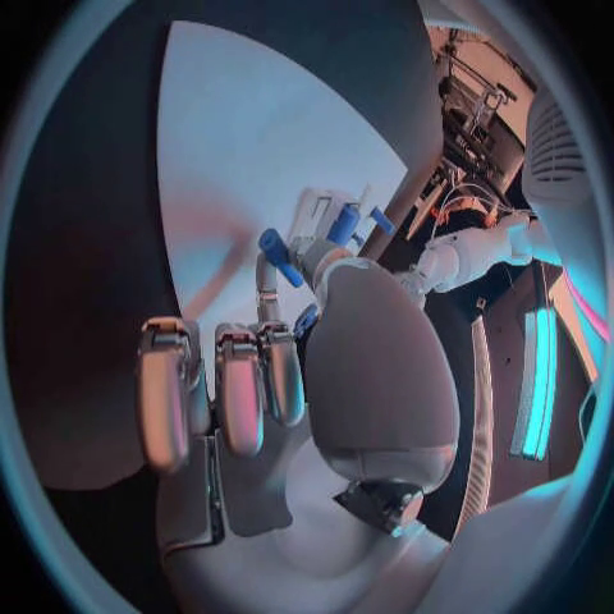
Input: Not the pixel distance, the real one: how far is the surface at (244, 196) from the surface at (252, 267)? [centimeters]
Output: ~6.0 cm.
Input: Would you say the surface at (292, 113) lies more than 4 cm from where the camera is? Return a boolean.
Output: True
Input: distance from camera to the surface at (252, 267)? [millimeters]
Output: ~150 mm.
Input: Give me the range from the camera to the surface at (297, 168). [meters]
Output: ~0.112 m.
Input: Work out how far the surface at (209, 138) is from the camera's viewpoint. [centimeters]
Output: ~6.0 cm.
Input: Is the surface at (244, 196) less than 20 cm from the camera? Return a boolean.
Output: True
